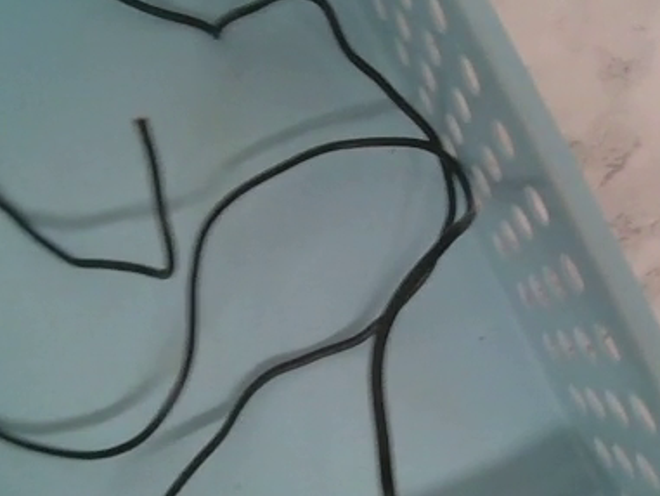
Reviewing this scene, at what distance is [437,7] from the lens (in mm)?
139

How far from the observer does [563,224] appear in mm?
123

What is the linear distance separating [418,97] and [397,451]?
0.099 metres

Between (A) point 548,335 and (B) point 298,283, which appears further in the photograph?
(B) point 298,283

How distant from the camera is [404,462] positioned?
19.1cm

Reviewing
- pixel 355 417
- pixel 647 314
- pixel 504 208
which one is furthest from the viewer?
pixel 355 417

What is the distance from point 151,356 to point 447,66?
120 mm

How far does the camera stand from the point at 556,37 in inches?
8.05

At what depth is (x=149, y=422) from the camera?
20.3cm

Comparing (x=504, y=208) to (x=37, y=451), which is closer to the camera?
(x=504, y=208)

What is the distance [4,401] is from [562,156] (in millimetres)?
175

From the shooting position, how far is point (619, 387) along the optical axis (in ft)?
0.426

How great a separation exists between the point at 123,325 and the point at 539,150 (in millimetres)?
138

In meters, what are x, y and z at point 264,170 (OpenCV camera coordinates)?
(-0.019, -0.023, 0.207)

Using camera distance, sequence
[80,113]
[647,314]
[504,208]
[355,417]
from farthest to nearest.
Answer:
[80,113] > [355,417] > [504,208] > [647,314]

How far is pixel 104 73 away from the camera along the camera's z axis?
21.8 centimetres

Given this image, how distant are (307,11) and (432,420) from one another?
127mm

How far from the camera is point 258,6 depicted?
21.3 cm

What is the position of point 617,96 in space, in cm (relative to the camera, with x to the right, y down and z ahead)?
(8.6, -4.6, 19.9)

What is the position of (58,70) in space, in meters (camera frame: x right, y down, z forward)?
(-0.081, -0.053, 0.219)

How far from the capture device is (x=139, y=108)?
0.706 feet

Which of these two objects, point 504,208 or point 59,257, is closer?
point 504,208

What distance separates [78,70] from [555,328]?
16.0 centimetres
